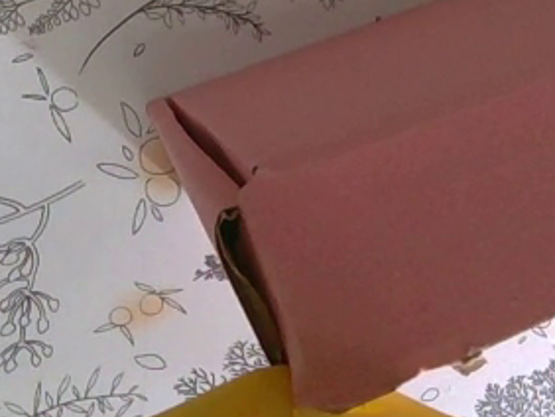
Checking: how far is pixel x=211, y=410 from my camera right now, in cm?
approximately 8.3 cm
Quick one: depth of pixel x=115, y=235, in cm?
approximately 21.7 cm
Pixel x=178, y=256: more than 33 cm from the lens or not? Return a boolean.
false
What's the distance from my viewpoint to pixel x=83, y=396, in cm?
approximately 22.7 cm
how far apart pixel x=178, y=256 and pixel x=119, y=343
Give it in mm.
approximately 30 mm
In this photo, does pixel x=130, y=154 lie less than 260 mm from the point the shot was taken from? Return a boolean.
true
